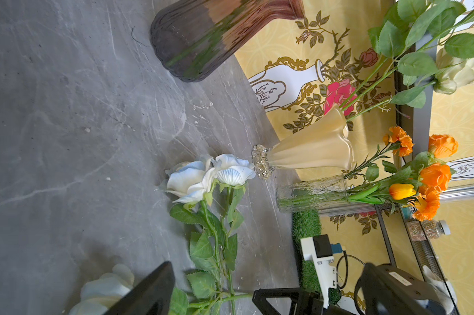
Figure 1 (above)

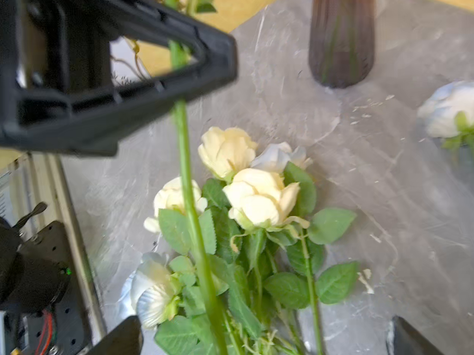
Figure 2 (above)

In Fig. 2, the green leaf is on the right.
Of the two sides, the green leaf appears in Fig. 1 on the right.
